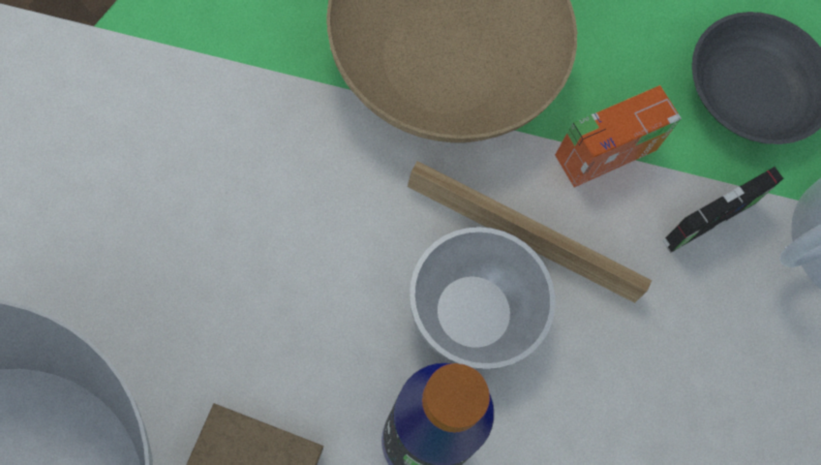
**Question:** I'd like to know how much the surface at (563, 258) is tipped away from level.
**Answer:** 90°

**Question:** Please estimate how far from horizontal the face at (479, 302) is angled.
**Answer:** 0°

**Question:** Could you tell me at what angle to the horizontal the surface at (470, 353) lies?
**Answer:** 45°

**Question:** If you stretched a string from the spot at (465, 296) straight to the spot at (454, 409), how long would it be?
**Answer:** 0.16 m

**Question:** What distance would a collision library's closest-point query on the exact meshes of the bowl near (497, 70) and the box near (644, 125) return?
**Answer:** 0.02 m

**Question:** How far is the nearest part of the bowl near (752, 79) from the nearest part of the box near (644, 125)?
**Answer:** 0.03 m

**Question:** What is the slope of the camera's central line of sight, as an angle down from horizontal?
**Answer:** 69°

